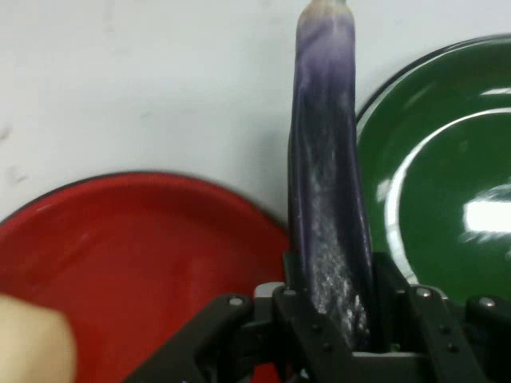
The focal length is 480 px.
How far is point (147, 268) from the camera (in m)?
0.293
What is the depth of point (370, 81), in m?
0.320
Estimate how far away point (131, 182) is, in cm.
28.7
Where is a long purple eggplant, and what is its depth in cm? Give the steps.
Position in the image: (327, 215)
Opposite edges: (289, 178), (359, 173)
Apparent size = √((359 - 289)² + (178 - 173)²) = 70 px
Real size ≈ 2.7 cm
Distance = focal length · real size / apparent size = 480 · 2.7 / 70 = 18.5 cm
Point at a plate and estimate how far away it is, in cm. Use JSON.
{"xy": [433, 129], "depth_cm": 29.5}
